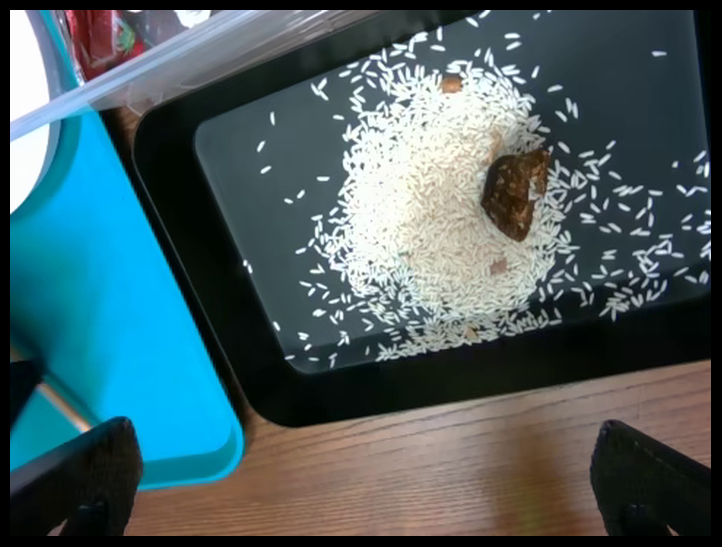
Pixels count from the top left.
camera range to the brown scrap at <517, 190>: 0.217 metres
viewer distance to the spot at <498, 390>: 0.259 metres
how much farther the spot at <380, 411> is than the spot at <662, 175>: 0.052 metres
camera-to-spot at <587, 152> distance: 0.226 metres
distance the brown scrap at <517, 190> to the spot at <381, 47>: 0.094 metres
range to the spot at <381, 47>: 0.226 metres
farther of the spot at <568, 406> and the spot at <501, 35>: the spot at <568, 406>
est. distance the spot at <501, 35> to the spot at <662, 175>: 0.102 metres
